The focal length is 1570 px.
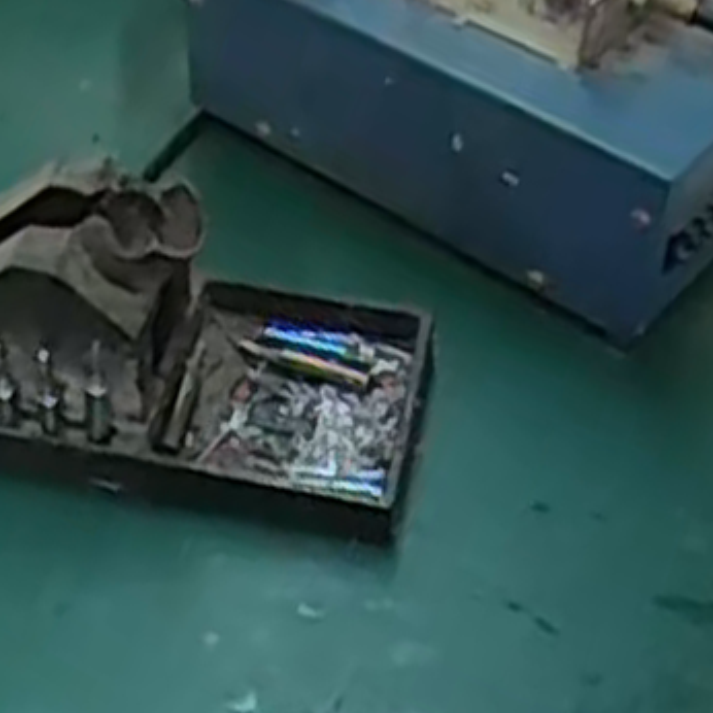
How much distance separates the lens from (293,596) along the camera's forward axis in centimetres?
41.6

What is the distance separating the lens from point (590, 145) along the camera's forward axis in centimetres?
44.7

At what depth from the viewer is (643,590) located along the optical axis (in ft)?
1.388

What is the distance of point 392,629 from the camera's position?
1.352 ft

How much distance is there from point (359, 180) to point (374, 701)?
0.626 ft

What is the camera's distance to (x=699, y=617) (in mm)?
419

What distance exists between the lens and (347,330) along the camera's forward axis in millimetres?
475

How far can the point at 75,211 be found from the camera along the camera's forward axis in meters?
0.413

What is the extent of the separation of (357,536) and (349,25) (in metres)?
0.165

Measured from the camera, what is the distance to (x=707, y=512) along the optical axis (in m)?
0.440

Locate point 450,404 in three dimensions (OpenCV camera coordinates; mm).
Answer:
(27, 14, 463)

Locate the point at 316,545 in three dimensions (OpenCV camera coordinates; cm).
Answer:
(-1.1, 5.1, 42.6)

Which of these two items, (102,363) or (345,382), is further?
(345,382)

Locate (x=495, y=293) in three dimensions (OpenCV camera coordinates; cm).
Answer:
(4.4, -2.0, 50.4)

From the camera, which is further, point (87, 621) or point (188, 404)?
point (188, 404)

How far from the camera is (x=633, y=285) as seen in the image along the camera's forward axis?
1.539ft

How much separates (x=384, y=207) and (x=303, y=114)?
4.1 centimetres

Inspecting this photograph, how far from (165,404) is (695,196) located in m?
0.161

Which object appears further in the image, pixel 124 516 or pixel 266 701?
pixel 124 516

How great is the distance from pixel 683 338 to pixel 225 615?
166 millimetres

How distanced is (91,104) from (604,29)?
0.192 m
